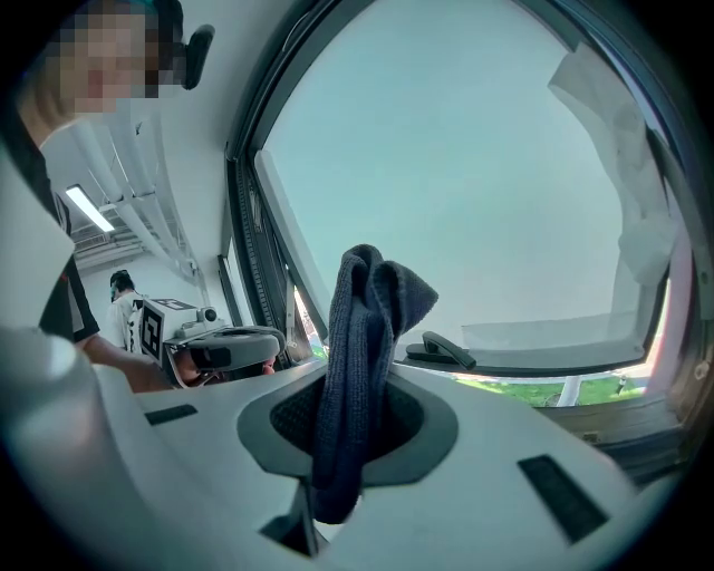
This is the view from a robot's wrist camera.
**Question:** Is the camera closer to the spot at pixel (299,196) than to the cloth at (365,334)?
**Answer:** No.

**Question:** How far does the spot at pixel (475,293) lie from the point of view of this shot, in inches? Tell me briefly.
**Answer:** It's about 9.7 inches away.

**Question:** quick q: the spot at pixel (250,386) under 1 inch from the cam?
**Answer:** No.

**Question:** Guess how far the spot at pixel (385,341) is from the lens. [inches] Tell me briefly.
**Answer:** It's 3.3 inches away.

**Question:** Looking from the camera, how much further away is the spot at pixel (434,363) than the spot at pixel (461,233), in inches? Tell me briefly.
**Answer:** Just about 2.7 inches.

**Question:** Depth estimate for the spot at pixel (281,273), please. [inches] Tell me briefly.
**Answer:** Depth: 21.8 inches.

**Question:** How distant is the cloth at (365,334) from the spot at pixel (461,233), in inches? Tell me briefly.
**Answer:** It's about 9.5 inches.

